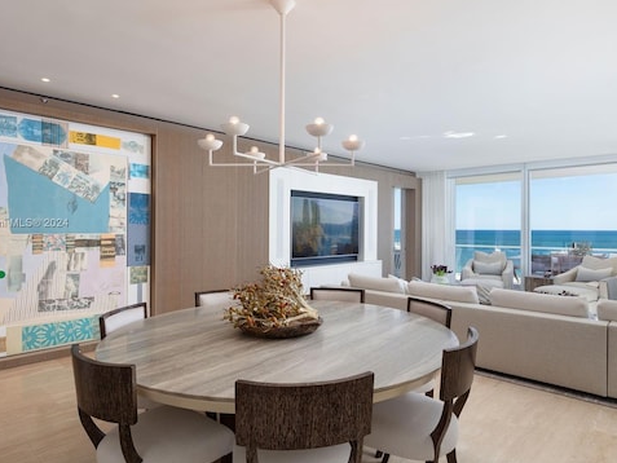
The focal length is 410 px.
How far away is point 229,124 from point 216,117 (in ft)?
8.13

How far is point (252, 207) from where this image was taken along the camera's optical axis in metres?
5.61

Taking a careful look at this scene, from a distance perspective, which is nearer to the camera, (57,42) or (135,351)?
(135,351)

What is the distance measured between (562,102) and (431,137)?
180 centimetres

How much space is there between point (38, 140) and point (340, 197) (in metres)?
4.49

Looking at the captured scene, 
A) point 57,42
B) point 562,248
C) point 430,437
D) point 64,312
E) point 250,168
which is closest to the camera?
point 430,437

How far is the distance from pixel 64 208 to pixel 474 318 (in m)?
4.04

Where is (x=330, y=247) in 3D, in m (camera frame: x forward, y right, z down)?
(6.95, 0.38, 0.27)

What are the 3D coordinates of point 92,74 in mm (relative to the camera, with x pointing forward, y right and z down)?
(3359, -1770, -1291)

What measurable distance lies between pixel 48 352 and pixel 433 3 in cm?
441

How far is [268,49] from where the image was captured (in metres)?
2.88

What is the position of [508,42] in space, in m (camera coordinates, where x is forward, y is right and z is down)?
(2.67, 1.34, -1.27)

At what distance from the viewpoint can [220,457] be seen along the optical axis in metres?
1.75

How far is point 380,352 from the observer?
6.07 ft

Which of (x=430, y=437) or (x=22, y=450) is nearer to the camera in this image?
(x=430, y=437)

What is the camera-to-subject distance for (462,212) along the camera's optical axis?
890cm

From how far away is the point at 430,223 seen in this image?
9.10 m

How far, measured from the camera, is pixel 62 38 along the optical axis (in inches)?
106

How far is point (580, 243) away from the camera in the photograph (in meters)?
7.31

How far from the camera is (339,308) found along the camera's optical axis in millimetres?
2843

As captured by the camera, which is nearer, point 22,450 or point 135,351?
point 135,351

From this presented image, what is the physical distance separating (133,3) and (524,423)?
11.7ft

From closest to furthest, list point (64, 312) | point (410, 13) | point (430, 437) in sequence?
point (430, 437) < point (410, 13) < point (64, 312)
